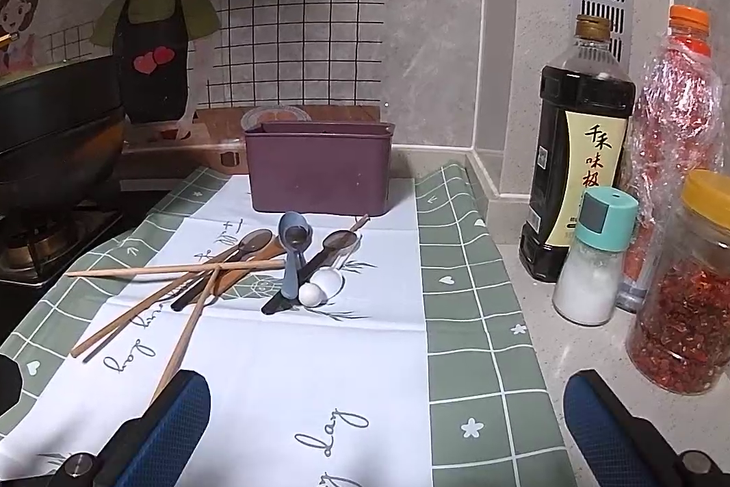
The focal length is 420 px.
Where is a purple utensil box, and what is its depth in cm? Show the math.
Position in the image: (304, 166)
Edges: (247, 165), (388, 169)
Size in the image = sqrt((388 - 247)**2 + (169 - 165)**2) = 141 px
Actual size ~ 17.9 cm
Distance = focal length * actual size / size in the image = 420 * 17.9 / 141 = 53.3 cm
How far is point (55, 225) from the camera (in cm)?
42.6
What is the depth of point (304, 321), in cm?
33.4
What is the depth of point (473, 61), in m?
0.577
